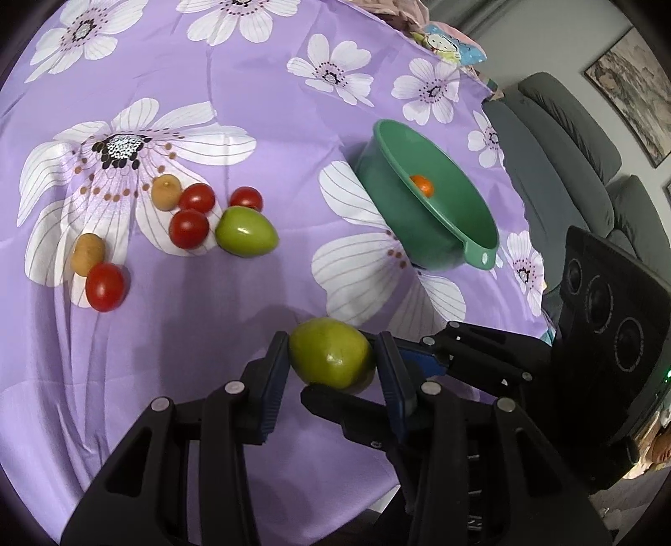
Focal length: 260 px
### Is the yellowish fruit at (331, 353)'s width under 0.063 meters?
yes

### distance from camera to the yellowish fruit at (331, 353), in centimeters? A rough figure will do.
approximately 10 centimeters

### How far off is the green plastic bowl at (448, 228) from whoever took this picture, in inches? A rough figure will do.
approximately 8 inches

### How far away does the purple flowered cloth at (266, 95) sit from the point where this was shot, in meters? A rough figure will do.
approximately 0.30 meters

